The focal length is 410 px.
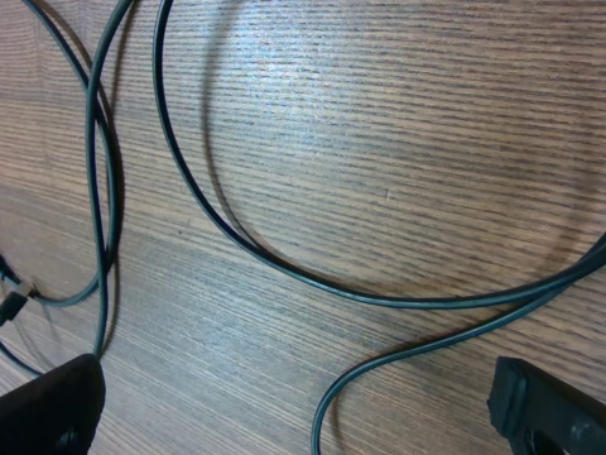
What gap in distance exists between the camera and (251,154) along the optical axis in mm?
154

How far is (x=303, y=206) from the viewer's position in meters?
0.148

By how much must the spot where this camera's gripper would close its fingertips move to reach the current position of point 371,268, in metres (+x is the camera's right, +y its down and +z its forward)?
(0.023, -0.020, 0.045)

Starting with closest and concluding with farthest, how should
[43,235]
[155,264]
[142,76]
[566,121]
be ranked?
[566,121] → [142,76] → [155,264] → [43,235]

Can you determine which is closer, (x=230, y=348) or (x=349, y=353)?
(x=349, y=353)

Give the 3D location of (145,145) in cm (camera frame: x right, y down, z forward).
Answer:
(-7.0, -3.6, 18.1)

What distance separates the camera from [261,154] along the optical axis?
152mm

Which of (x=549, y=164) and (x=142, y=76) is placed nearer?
(x=549, y=164)

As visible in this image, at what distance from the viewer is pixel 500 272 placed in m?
0.120

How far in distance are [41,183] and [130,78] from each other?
9.7 centimetres

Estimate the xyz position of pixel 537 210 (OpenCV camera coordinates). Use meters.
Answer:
(0.065, -0.005, 0.112)

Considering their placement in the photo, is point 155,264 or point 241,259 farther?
point 155,264

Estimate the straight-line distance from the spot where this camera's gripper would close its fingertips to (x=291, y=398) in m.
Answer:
0.086

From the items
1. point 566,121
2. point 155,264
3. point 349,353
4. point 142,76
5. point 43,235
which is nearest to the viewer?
point 566,121

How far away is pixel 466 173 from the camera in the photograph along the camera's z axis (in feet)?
0.390

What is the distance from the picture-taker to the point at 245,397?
0.606ft

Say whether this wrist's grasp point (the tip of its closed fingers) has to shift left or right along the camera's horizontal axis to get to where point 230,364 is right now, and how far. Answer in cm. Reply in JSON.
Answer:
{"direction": "left", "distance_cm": 3.3}

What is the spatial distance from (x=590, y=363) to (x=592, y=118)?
67 millimetres

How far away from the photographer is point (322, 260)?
0.490ft

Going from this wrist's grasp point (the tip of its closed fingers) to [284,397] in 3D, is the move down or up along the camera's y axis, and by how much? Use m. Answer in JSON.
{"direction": "down", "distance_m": 0.037}

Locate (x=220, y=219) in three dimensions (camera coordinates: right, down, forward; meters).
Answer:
(-0.034, -0.003, 0.168)

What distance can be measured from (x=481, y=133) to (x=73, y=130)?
0.618 feet

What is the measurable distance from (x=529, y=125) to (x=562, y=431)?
75 mm

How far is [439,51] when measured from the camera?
11.6 cm

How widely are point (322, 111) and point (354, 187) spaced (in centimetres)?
2.7

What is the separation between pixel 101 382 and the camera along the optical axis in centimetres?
9.5

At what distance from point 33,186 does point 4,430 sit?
20.6 cm
